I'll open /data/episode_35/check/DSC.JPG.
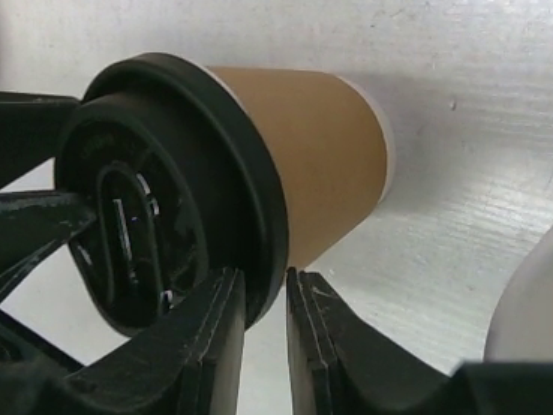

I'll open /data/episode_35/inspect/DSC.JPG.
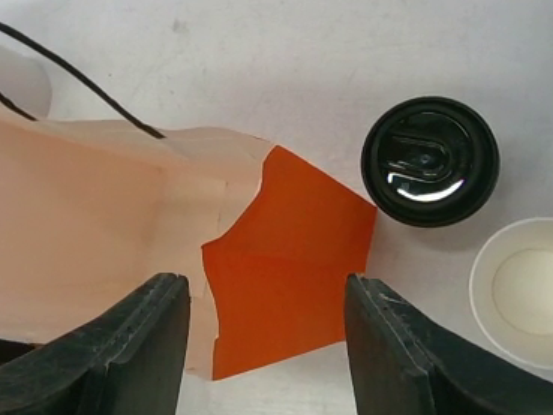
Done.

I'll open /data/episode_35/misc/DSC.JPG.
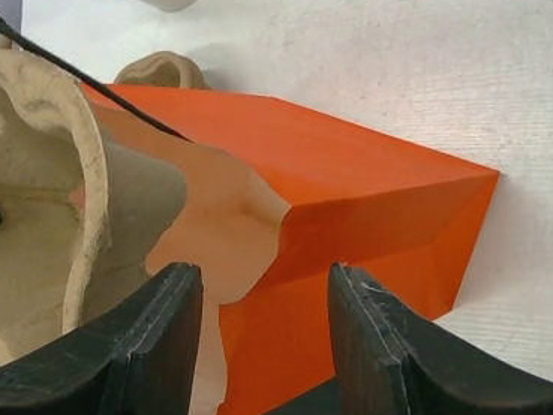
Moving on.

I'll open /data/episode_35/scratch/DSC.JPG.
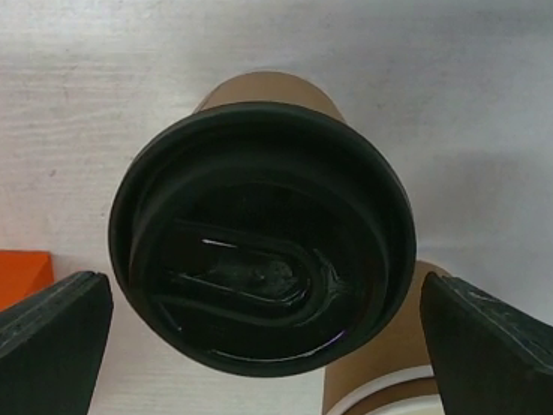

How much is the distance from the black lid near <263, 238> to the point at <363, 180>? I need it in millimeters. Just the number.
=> 30
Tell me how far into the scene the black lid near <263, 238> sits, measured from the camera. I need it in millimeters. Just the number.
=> 156
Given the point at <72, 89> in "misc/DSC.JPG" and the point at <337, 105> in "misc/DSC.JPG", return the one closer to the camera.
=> point at <72, 89> in "misc/DSC.JPG"
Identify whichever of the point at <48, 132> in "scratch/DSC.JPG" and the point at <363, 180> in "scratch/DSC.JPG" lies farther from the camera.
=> point at <48, 132> in "scratch/DSC.JPG"
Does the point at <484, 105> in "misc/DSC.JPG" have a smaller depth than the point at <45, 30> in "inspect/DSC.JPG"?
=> yes
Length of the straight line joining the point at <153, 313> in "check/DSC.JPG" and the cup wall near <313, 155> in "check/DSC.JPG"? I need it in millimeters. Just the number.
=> 65
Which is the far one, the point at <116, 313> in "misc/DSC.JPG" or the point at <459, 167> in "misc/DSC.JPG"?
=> point at <459, 167> in "misc/DSC.JPG"
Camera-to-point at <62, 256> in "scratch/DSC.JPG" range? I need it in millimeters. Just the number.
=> 284
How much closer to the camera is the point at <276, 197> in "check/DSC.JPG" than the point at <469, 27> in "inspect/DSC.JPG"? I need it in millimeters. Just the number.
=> 333
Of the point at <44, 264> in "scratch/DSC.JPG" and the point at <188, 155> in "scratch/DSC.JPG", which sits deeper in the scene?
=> point at <44, 264> in "scratch/DSC.JPG"
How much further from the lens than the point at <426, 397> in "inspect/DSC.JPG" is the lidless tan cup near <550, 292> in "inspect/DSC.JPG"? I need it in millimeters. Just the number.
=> 347
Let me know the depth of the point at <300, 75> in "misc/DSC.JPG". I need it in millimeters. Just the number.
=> 523
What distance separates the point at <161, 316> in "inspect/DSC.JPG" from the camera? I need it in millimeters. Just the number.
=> 115
